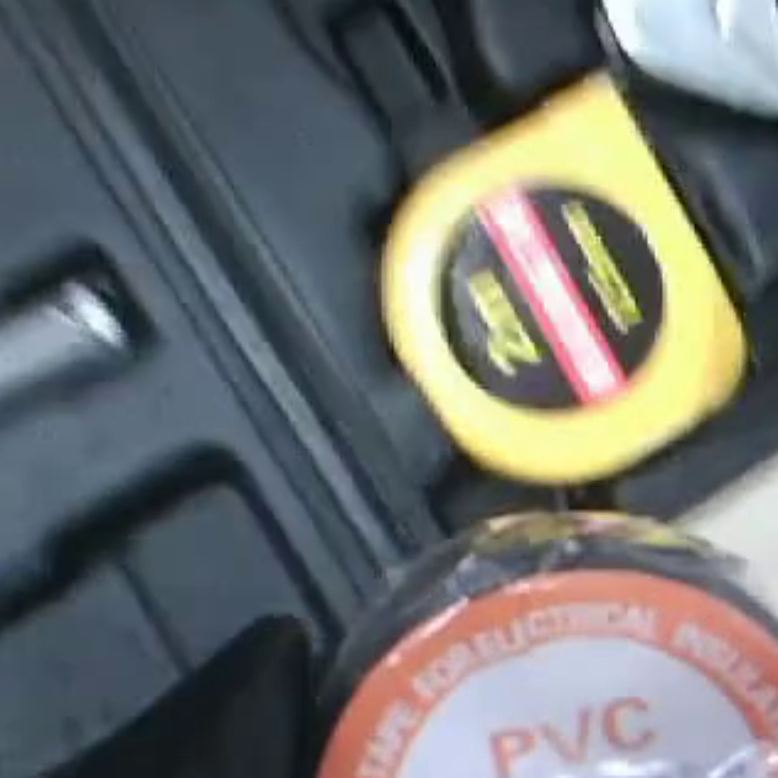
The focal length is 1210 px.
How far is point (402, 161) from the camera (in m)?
0.211
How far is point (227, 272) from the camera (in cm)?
20.2
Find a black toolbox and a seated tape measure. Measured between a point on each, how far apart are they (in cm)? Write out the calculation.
Black toolbox: pixel (97, 77), depth ≈ 19.9 cm
Seated tape measure: pixel (562, 318), depth ≈ 20.9 cm
Difference in the image plane ≈ 8.5 cm
Depth difference = 20.9 - 19.9 = 1.0 cm
Distance = √(difference in the image plane² + depth difference²) = √(8.5² + 1.0²) = 8.6 cm
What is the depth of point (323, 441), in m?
0.203
